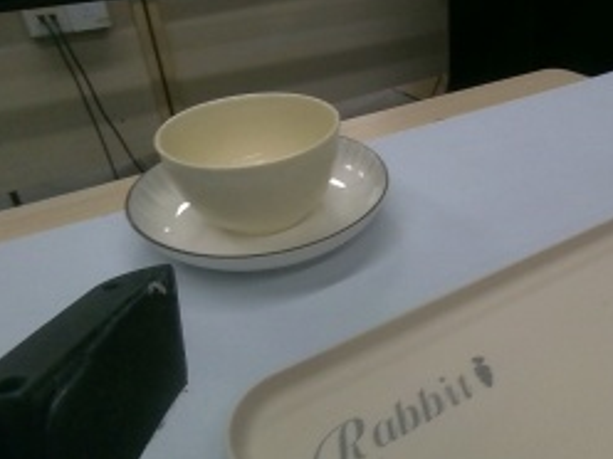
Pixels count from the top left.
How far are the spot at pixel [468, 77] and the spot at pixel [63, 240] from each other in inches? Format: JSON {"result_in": 49}
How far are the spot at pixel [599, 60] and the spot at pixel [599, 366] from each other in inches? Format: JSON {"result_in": 41}
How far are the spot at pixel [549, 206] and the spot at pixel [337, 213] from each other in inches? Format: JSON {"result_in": 6}
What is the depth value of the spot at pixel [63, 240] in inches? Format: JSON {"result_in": 16}
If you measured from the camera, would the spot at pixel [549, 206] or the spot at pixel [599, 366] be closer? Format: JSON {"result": "spot at pixel [599, 366]"}
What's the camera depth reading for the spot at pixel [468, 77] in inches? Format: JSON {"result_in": 56}
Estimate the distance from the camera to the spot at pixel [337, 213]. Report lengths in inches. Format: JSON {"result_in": 15}
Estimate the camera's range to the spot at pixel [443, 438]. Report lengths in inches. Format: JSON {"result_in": 9}
